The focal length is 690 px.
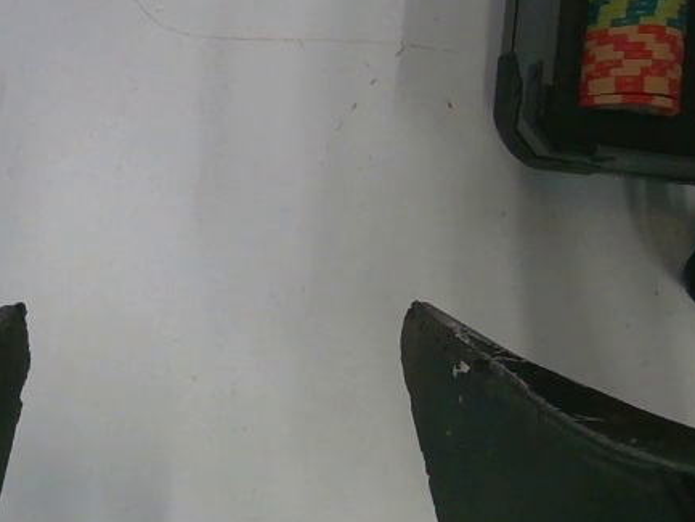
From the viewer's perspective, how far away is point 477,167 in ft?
1.13

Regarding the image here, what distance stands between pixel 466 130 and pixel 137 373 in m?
0.19

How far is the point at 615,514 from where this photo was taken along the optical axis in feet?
0.25

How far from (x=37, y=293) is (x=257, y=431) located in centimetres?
11.9

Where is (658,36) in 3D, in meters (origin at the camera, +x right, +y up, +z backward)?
(0.119, 0.088, -0.290)

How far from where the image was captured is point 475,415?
0.11 m

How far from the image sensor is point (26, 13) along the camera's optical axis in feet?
0.95

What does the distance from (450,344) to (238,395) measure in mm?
212

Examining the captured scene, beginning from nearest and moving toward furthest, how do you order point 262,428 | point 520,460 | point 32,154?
1. point 520,460
2. point 32,154
3. point 262,428

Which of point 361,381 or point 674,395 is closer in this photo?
point 361,381

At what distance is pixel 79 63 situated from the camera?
0.971 ft

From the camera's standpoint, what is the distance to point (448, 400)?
0.408 feet

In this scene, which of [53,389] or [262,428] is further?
[262,428]

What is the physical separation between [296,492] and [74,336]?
0.411 ft

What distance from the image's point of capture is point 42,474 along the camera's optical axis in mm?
296

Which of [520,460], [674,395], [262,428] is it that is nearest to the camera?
[520,460]

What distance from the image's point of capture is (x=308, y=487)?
1.073ft

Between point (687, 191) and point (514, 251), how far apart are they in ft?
0.31

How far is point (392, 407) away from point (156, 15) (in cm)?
21.3

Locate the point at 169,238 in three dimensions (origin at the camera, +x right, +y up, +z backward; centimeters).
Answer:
(-8.2, 1.0, -30.8)

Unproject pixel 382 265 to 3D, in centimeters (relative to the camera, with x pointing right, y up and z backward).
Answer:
(1.5, -0.2, -33.3)

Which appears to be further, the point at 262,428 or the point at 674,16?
the point at 262,428

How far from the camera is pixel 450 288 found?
0.34 metres
